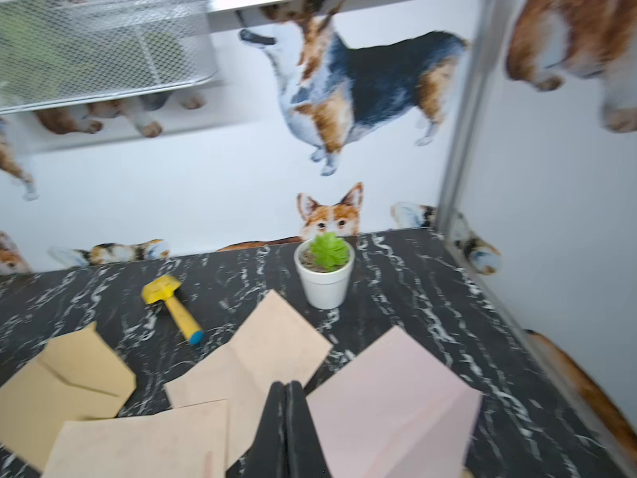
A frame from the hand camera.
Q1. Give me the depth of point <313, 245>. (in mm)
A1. I'd estimate 448 millimeters.

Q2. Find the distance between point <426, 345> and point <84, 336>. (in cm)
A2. Looks like 53.9 centimeters.

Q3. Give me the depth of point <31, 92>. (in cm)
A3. Roughly 34.3 centimeters.

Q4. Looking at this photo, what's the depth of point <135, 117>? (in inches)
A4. About 18.3 inches from the camera.

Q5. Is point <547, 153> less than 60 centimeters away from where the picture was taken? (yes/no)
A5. Yes

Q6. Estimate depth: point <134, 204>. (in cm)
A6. 55.5 centimeters or so.

